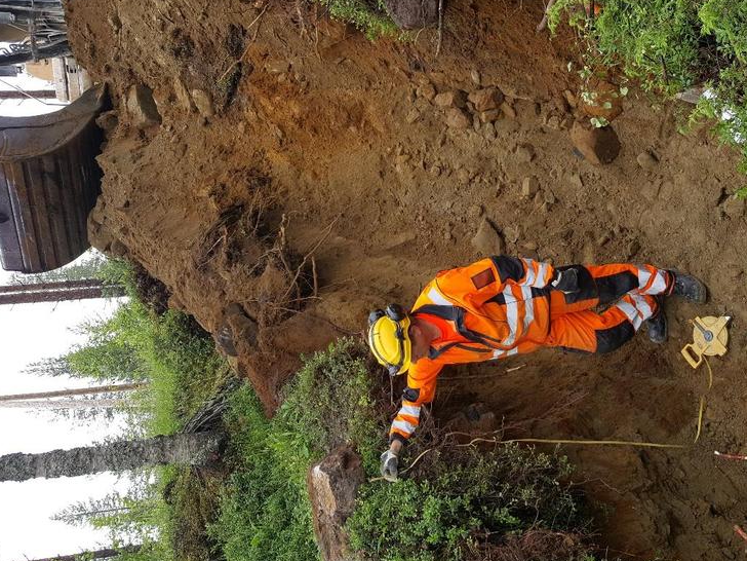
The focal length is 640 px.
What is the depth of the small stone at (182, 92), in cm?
675.6
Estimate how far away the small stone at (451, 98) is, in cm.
573.8
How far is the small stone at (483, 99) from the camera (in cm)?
560.9
